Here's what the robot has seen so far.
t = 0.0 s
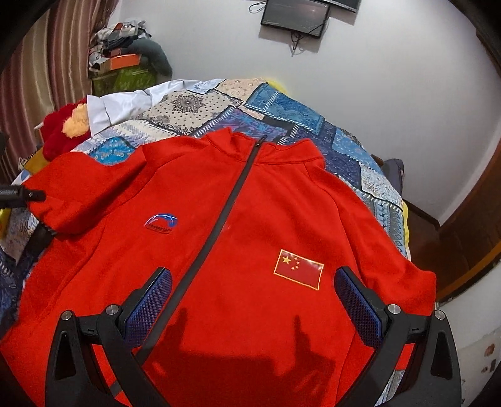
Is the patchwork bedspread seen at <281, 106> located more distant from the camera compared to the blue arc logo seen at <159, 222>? Yep
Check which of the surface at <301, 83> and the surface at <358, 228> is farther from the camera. The surface at <301, 83>
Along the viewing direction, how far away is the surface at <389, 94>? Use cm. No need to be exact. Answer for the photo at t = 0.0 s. 91 cm
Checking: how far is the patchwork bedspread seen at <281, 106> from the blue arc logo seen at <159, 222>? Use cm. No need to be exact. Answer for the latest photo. 54 cm
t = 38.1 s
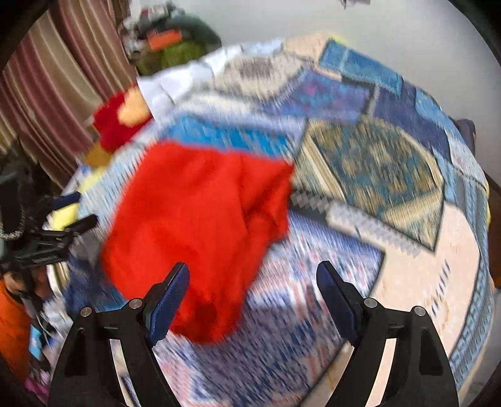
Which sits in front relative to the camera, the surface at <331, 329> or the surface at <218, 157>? The surface at <331, 329>
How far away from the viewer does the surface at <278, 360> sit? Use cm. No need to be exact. 14 cm
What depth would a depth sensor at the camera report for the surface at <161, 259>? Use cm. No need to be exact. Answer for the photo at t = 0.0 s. 21 cm
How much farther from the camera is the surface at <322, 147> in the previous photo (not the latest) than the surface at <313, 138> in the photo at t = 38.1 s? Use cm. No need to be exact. 18 cm
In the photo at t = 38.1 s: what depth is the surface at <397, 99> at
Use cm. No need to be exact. 33 cm
